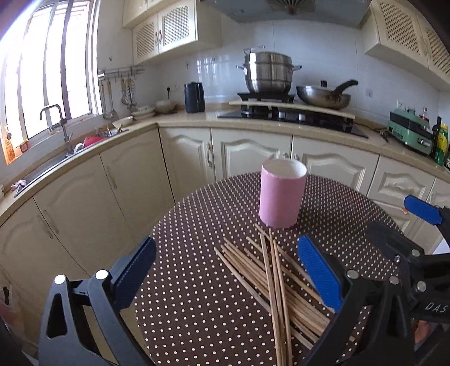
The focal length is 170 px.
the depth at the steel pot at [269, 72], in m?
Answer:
about 0.712 m
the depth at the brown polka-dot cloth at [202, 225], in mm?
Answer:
about 326 mm
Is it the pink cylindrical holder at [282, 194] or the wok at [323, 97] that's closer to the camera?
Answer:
the pink cylindrical holder
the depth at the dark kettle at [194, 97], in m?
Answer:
about 1.037 m
